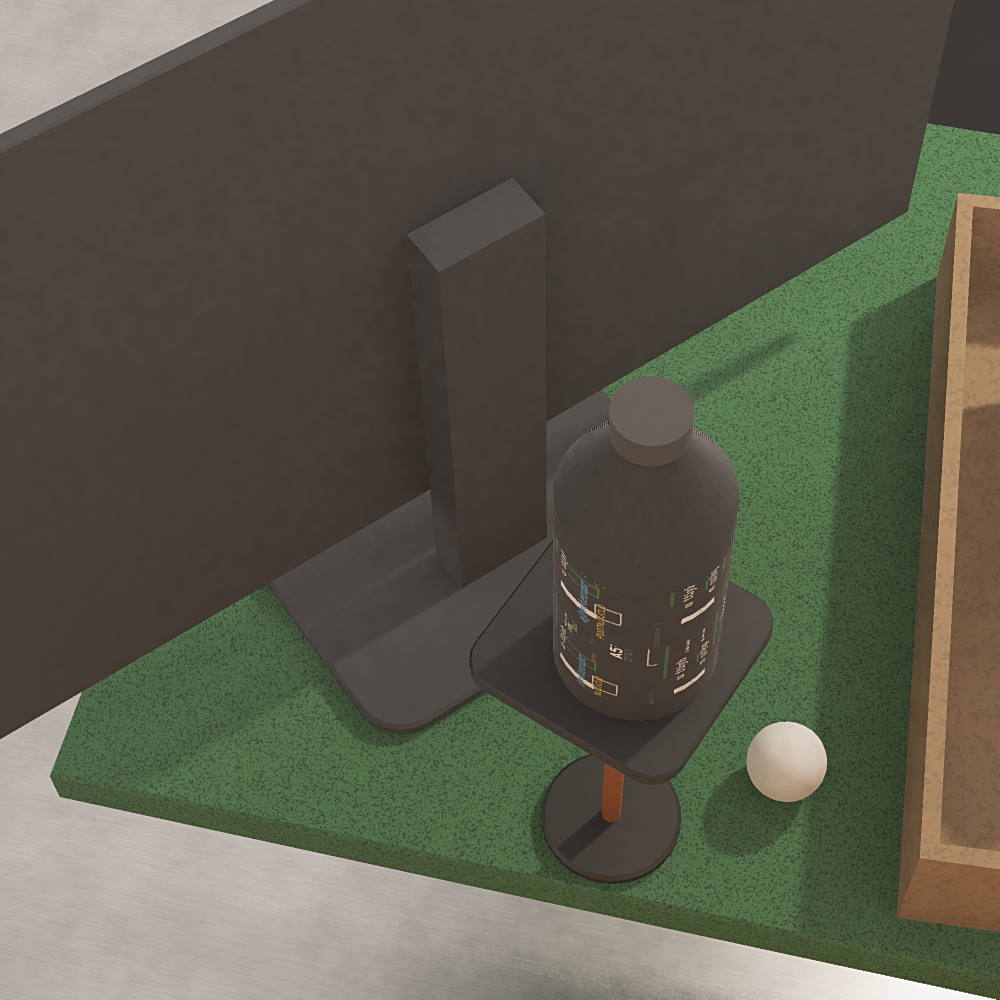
how far between the bottle at x=642, y=555 and pixel x=730, y=672
(Unit: centimeters) Digits only. Answer: 13.7
What's the distance to pixel x=826, y=186 from the camera position? (Unit: centimeters) Digits only. Answer: 108.6
How far is the monitor at x=381, y=301 from me, looking through this camera? (Unit: centimeters) Digits only. Answer: 92.3
